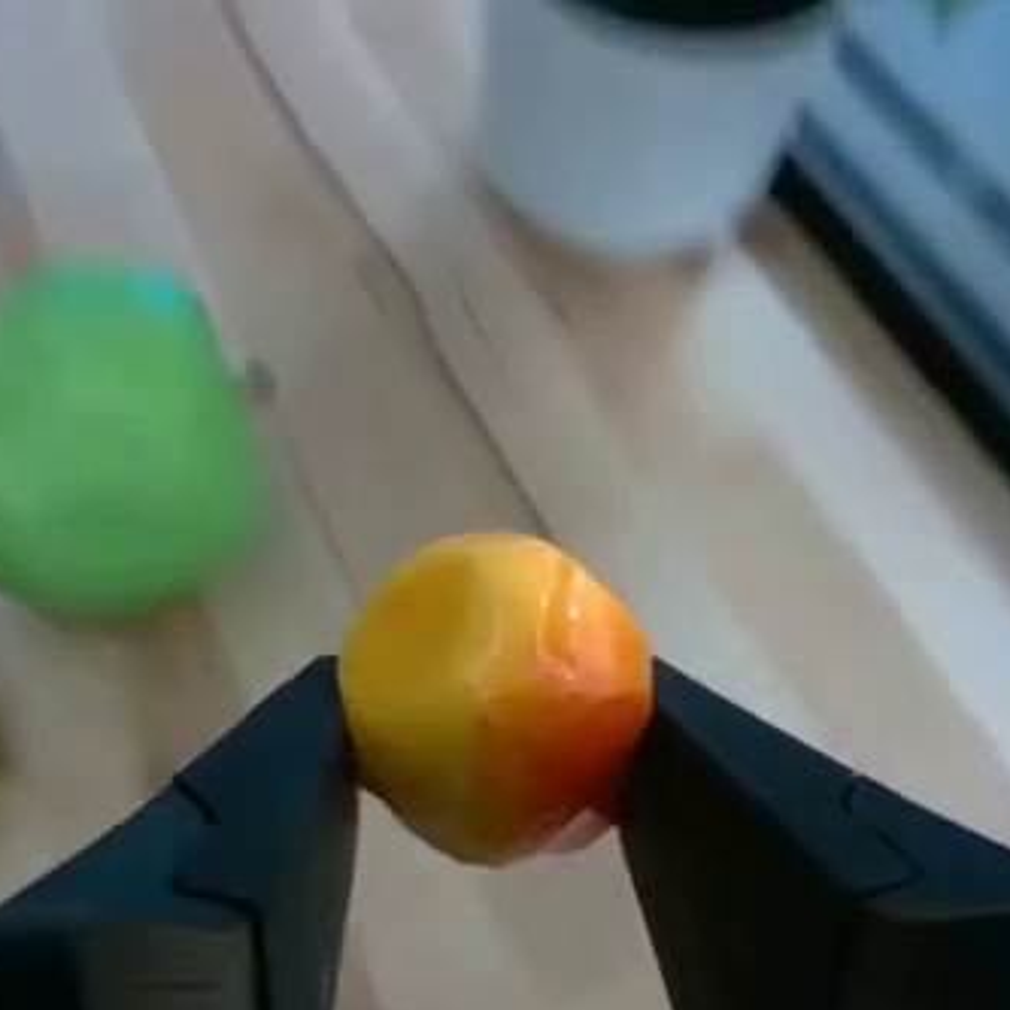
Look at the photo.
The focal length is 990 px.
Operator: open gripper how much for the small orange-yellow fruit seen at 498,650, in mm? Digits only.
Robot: 29
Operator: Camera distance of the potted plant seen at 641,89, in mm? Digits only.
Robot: 239
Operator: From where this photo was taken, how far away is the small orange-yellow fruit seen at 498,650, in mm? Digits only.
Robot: 89
